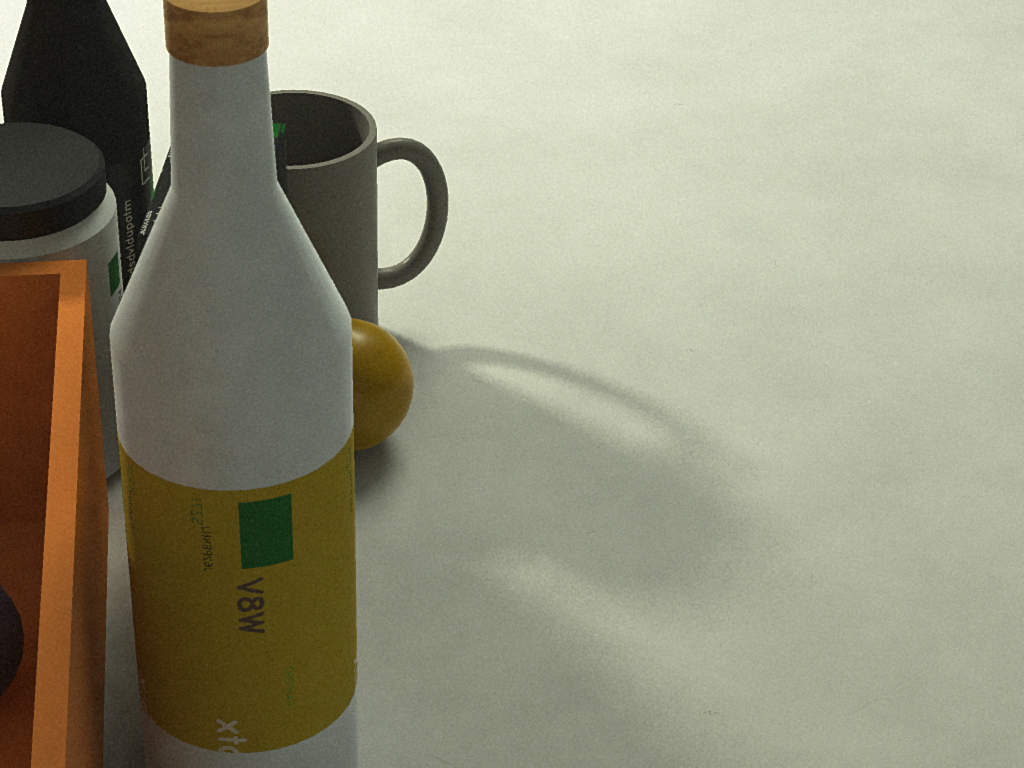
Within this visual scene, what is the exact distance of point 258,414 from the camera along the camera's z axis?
70.9 cm

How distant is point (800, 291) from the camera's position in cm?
111.7

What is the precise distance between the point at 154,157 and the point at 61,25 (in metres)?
0.274

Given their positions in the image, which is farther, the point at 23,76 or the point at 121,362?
the point at 23,76

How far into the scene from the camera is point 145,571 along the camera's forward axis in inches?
29.79

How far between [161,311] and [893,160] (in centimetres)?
61.7

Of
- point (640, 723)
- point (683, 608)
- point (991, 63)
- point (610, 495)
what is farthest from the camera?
point (991, 63)

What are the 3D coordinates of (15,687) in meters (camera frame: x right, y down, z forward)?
(-0.184, 0.113, 0.863)

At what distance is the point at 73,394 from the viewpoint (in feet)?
2.680

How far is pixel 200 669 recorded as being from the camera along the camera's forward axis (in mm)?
765

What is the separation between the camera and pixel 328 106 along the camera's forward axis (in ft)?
3.389

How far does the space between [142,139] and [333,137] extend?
10.0 centimetres

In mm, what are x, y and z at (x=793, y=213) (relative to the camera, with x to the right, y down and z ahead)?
(143, -86, 1179)

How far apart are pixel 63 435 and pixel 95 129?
199 millimetres

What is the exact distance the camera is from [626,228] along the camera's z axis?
3.813 ft

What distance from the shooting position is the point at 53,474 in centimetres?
77.7

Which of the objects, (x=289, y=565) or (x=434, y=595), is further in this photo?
(x=434, y=595)
